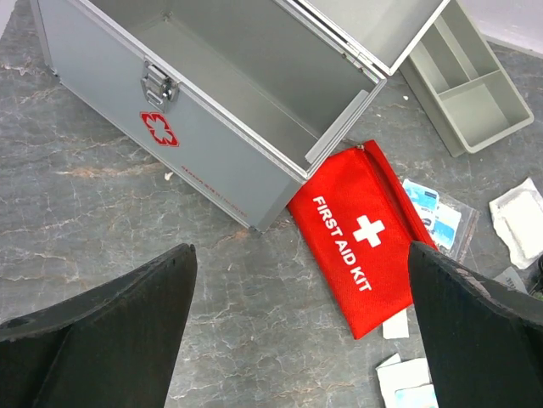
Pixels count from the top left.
Straight-line distance, the red pouch at (360, 238) to point (282, 266): 0.090 m.
From the lens, the red pouch at (360, 238) is about 0.394 m away.
Looking at point (349, 93) and point (163, 123), the one further back is point (349, 93).
Point (282, 266) sits 0.385 m from the camera.
In this image, the depth of point (130, 277) is roughly 0.108 m.
The camera is separated from point (339, 62) by 0.352 m.
